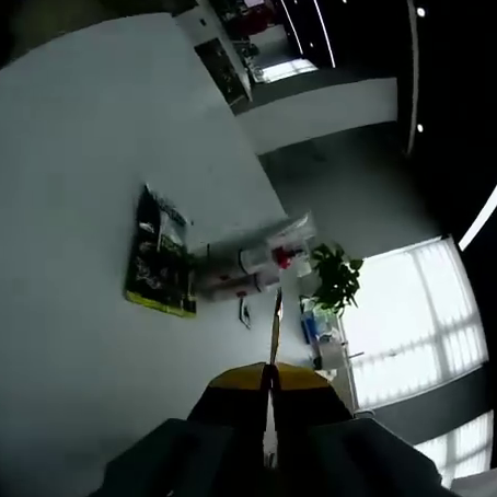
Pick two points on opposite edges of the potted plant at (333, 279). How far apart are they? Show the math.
Physical size ≈ 36.2 cm
Endpoints: (329, 310), (339, 247)
Size in pixels = sqrt((339 - 329)^2 + (310 - 247)^2) = 64 px
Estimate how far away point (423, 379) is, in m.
1.791
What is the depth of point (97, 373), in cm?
12.7
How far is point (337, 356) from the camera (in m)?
0.956
